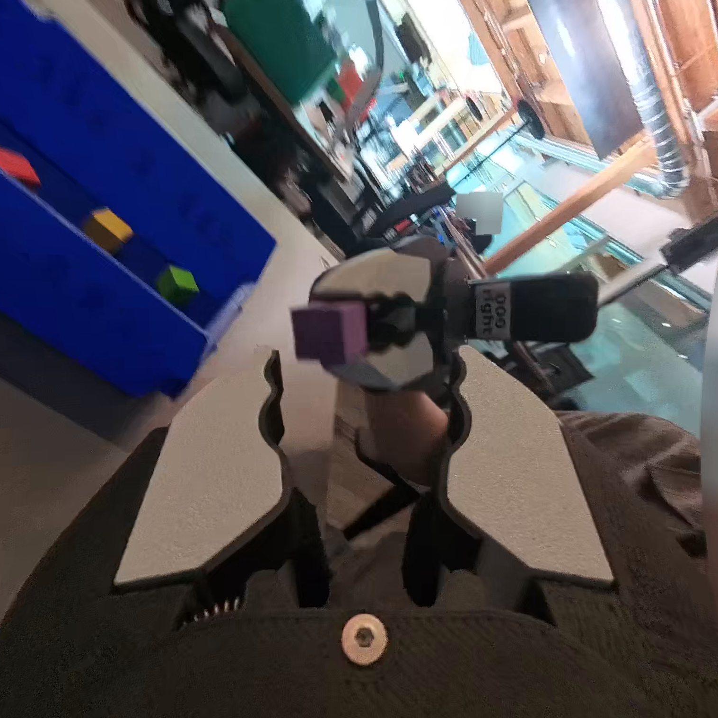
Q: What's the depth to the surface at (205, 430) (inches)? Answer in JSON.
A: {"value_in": 3.5}
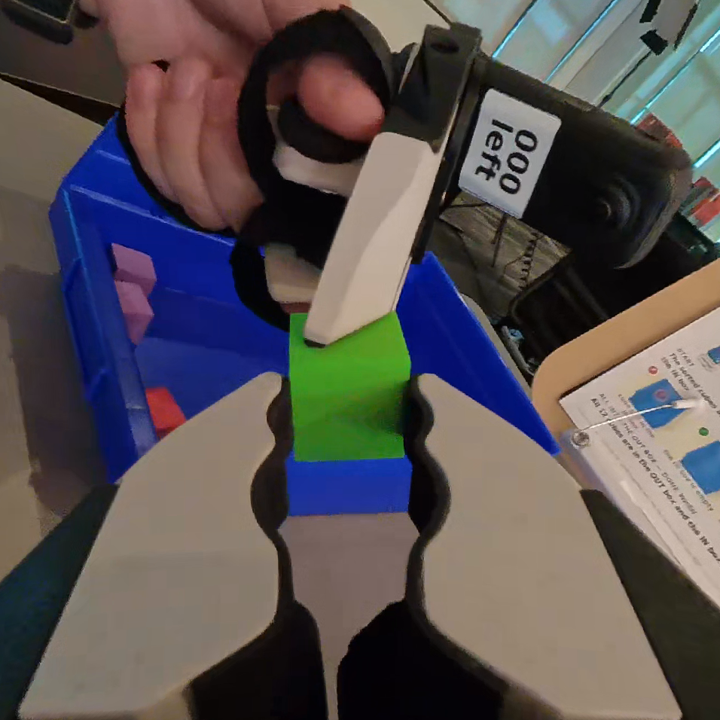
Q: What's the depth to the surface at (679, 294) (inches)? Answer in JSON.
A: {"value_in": 19.2}
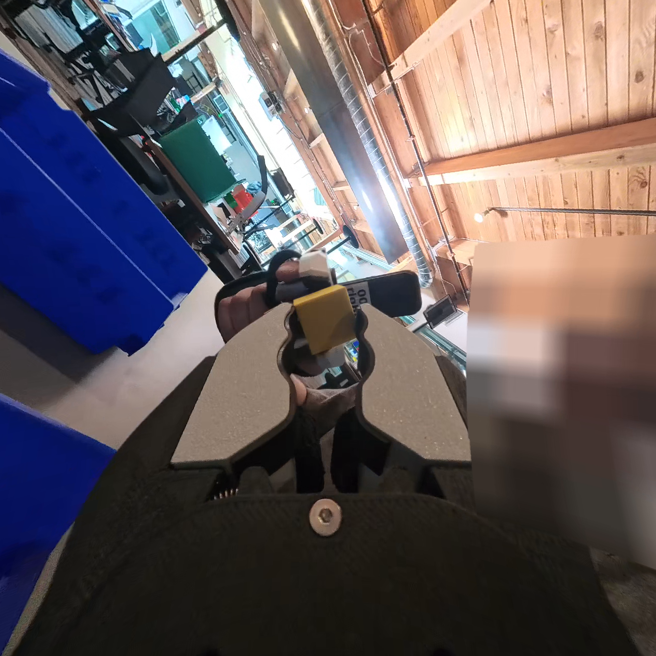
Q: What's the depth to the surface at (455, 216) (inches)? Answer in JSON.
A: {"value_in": 166.4}
